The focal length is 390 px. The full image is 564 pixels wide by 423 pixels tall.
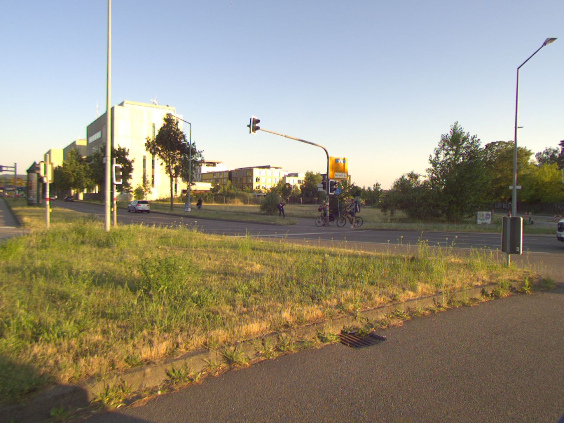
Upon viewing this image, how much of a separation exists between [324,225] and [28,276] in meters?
21.8

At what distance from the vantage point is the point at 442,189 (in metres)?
31.8

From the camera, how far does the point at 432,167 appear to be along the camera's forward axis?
103ft

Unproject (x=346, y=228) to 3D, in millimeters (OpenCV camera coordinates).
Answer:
(4141, 1025, 24732)

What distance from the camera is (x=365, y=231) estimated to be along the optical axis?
69.4ft

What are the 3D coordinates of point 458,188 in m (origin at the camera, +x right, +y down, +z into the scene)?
(14.00, -1.78, 30.65)

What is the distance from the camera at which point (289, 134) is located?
23.9 meters

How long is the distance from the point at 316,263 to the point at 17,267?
5.48 m

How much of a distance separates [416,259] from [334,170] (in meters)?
18.0

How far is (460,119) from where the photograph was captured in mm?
30617

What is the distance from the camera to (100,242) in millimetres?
11024

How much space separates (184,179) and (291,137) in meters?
26.6

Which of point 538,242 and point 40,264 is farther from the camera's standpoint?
point 538,242

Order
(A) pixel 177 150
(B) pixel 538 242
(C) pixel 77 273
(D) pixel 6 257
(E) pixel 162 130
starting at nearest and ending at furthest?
(C) pixel 77 273 → (D) pixel 6 257 → (B) pixel 538 242 → (E) pixel 162 130 → (A) pixel 177 150

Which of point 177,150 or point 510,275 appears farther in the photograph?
point 177,150

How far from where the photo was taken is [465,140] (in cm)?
3125

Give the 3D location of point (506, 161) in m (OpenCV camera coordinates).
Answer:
(46.50, -10.03, 79.78)

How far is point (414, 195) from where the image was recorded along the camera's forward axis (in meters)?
30.3

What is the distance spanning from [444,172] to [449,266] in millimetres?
25121

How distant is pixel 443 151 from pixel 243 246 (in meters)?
27.1

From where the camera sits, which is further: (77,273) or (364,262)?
(364,262)

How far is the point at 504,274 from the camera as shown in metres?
7.25

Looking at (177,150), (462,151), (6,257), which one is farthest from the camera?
(177,150)
